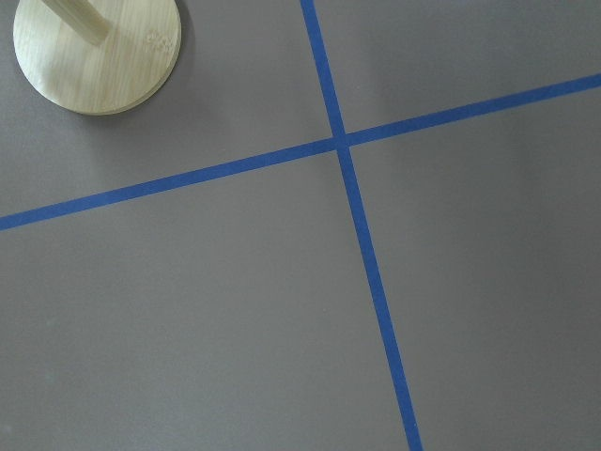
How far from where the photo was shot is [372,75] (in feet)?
1.107

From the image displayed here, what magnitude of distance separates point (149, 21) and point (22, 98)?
0.118 metres

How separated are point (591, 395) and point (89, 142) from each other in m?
0.431

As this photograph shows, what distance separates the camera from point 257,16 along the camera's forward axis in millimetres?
339

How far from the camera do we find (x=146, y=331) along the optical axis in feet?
1.099

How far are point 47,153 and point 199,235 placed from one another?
0.134 meters

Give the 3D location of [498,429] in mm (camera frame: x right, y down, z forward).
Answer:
(150, 154, 332)

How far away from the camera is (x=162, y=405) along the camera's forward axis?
334 mm

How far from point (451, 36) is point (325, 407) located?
0.988 feet

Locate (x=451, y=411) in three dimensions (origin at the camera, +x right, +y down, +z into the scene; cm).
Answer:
(11.4, 13.9, 33.2)

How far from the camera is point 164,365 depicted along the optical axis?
334mm

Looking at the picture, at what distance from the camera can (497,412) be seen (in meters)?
0.332

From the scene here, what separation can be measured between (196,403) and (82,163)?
0.204m

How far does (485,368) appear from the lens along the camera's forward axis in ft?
1.092

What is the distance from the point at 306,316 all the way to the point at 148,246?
0.132 m

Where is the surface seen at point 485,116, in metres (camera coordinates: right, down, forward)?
(0.142, -0.086, 0.336)

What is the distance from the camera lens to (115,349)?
0.335 m

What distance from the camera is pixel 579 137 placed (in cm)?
33.5
